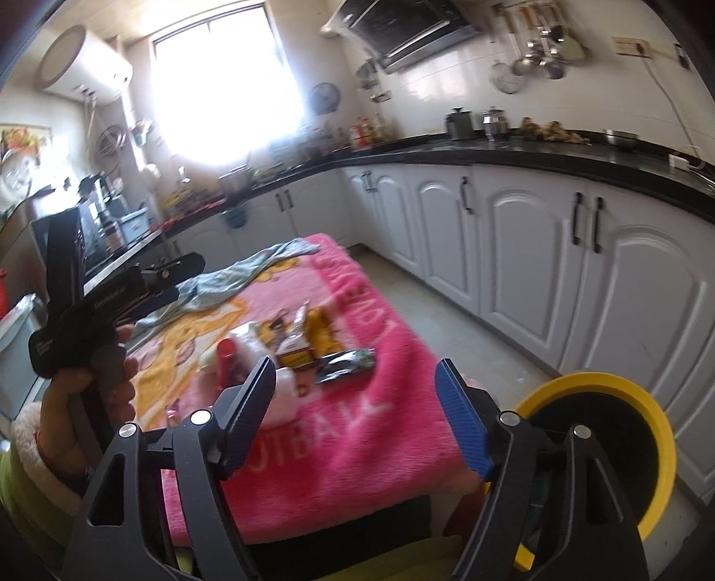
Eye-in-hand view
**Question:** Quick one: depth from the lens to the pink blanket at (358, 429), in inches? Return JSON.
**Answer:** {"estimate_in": 10.2}

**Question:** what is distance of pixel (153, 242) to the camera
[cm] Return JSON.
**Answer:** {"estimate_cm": 143.2}

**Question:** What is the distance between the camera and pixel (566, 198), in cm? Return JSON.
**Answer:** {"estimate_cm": 46.1}

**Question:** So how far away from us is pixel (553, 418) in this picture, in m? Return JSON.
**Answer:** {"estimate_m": 0.280}

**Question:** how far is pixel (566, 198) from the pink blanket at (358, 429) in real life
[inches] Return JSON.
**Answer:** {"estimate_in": 24.9}

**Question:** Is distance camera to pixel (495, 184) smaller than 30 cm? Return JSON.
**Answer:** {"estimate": false}

